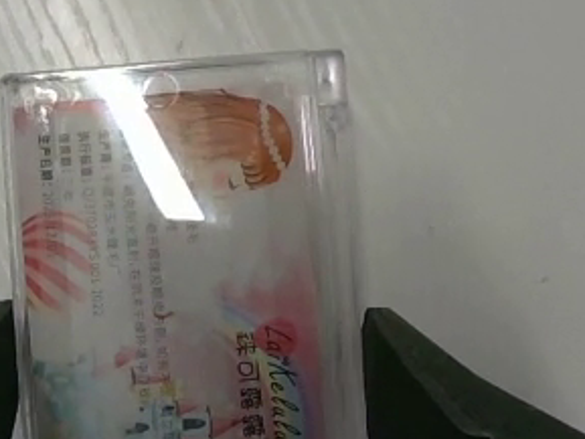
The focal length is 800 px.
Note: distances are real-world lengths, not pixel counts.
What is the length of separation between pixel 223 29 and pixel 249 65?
0.018m

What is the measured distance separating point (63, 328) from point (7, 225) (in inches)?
1.21

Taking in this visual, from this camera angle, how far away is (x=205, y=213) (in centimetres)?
14.2

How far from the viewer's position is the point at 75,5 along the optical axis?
0.519ft

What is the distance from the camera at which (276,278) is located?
143 millimetres

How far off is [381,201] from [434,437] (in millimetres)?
69

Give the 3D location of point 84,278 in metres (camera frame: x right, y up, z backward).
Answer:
(-0.037, -0.010, -0.138)

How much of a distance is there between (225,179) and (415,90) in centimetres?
4.5

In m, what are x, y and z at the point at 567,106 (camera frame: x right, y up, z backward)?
(0.054, 0.023, -0.163)

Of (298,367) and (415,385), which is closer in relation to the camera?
(415,385)

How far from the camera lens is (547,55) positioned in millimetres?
163

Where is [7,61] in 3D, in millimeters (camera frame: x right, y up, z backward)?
(-58, 32, -157)

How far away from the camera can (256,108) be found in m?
0.145

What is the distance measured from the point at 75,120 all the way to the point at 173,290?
3.5cm

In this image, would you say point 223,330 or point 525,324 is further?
point 525,324

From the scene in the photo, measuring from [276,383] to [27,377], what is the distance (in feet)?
0.144

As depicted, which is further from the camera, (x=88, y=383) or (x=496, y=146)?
(x=496, y=146)

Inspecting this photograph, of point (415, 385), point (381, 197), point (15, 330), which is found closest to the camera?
point (415, 385)

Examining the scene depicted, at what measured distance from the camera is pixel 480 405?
0.097m

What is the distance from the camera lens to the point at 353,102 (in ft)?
0.527

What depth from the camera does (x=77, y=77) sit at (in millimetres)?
143

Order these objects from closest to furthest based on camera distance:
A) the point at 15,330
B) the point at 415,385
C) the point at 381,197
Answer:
the point at 415,385, the point at 15,330, the point at 381,197

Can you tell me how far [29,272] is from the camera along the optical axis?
13.6cm
